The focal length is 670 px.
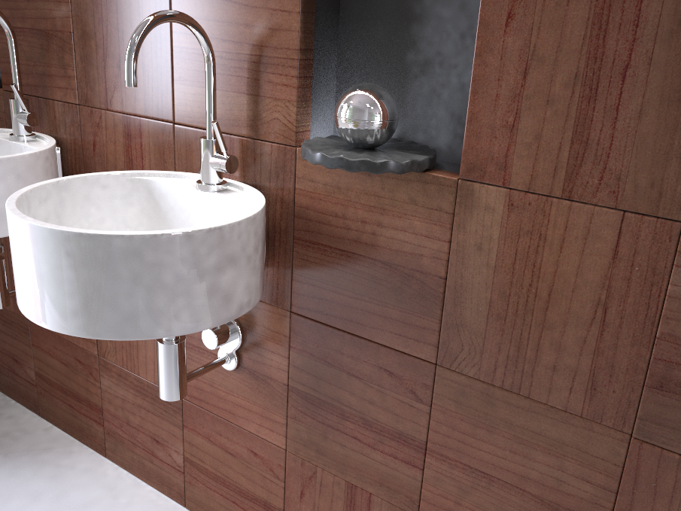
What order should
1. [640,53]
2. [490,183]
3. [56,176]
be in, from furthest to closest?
1. [56,176]
2. [490,183]
3. [640,53]

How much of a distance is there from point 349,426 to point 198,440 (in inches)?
18.5

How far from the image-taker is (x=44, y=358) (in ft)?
6.22

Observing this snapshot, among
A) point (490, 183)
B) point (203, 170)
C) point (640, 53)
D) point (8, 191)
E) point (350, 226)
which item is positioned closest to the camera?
point (640, 53)

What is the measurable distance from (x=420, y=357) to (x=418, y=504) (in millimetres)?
293

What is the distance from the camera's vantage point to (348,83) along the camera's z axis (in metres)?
1.22

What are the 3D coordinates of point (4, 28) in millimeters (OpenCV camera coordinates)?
(-747, -506, 1502)

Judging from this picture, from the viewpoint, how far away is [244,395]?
1.42 m

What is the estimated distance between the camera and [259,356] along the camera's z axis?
1367 mm

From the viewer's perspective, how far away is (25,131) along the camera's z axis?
1.58 meters

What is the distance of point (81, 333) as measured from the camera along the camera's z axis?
0.99 metres

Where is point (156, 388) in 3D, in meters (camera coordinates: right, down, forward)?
(-0.44, 0.32, 1.61)

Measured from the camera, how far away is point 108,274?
3.15ft

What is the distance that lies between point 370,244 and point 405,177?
138 mm

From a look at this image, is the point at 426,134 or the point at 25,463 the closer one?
the point at 426,134

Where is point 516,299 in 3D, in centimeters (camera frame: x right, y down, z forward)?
(26, 7, 100)

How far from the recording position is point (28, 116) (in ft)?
5.06

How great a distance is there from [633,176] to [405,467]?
652 mm

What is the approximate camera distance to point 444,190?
1029 mm

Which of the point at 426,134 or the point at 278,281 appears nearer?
the point at 426,134

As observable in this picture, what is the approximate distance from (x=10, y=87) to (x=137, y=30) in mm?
798

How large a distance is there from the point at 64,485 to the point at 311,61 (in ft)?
4.17

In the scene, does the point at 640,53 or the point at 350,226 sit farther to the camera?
the point at 350,226
